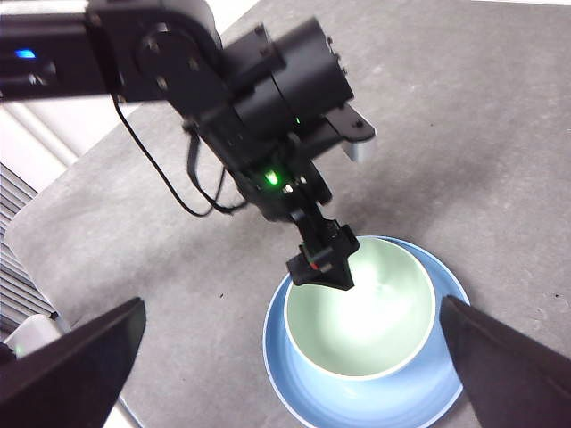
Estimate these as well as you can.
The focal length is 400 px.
Relative to my fingers, the green bowl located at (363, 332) is on my right.
The sideways and vertical offset from the gripper's axis to the blue plate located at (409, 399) is 9.9 cm right and 20.3 cm down.
In the wrist camera image, pointing straight at the green bowl requires the gripper to move down.
The approach-axis offset between the TCP and the blue plate is 16.2 cm.
The forward distance from the fingertips along the gripper's axis to the green bowl is 22.0 cm.
